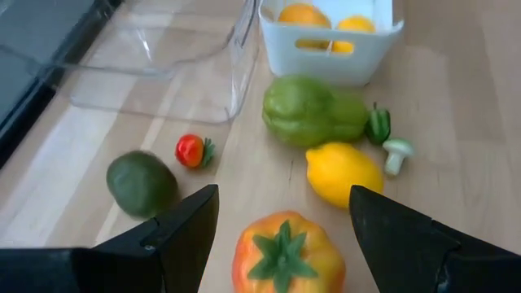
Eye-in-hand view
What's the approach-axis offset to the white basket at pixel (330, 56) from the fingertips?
Around 7.5 in forward.

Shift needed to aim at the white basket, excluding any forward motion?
The offset is 2.3 in right and 2.1 in up.

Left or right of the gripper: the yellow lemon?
Right for the yellow lemon.

